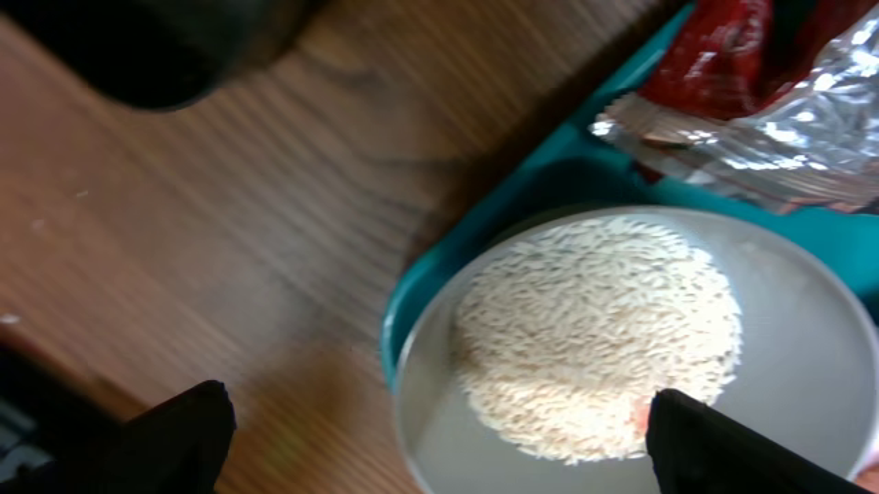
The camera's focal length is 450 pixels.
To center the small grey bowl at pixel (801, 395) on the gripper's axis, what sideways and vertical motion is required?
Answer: Right by 11.2 centimetres / down by 2.8 centimetres
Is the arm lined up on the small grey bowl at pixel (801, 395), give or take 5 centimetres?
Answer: No
